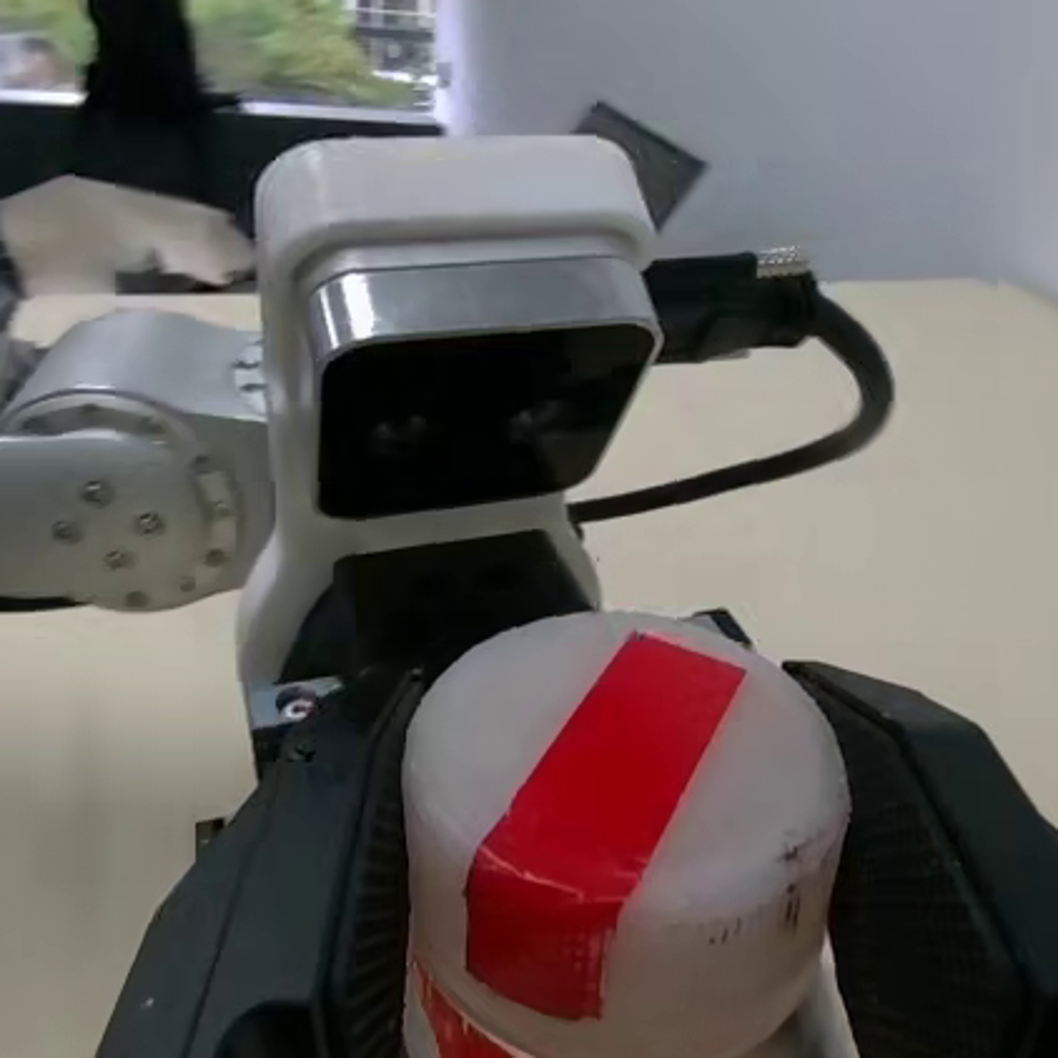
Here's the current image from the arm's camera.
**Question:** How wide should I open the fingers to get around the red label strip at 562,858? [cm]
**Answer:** 1.2 cm

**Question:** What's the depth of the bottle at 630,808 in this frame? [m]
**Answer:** 0.079 m

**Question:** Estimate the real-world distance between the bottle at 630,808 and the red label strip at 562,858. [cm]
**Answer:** 0.7 cm

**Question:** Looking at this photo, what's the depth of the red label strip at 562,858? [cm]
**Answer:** 7.5 cm

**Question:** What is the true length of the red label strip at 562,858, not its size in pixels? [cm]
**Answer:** 3.5 cm

